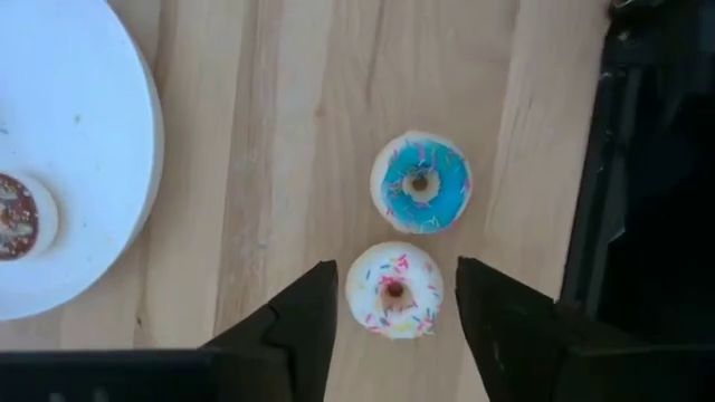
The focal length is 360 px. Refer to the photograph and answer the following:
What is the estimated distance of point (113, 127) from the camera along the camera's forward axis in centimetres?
20.2

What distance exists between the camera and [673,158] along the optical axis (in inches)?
7.48

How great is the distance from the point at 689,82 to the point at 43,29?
34.8cm

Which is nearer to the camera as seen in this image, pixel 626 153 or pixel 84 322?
pixel 626 153

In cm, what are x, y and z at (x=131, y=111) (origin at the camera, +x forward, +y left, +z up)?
(19.9, 12.7, 5.2)

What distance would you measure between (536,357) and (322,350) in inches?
1.75

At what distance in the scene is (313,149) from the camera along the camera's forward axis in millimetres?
204

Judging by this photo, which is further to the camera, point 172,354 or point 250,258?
point 250,258

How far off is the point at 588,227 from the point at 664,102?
75mm

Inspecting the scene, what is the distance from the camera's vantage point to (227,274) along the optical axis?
0.213 metres

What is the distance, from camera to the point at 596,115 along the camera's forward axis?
0.192m

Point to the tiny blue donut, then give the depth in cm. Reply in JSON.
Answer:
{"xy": [421, 183], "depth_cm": 18.6}

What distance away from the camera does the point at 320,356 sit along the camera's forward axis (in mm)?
80

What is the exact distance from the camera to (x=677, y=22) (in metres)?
0.180

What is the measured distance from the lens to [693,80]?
185 mm

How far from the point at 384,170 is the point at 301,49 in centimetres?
8.4

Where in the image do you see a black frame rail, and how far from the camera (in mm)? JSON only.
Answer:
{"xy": [592, 212], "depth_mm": 195}

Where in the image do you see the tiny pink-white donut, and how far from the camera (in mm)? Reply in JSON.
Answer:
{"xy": [392, 292], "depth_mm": 191}

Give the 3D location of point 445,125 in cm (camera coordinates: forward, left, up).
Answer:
(19.8, -4.6, 4.3)

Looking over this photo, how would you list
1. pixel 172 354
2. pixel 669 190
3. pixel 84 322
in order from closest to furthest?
pixel 172 354 < pixel 669 190 < pixel 84 322
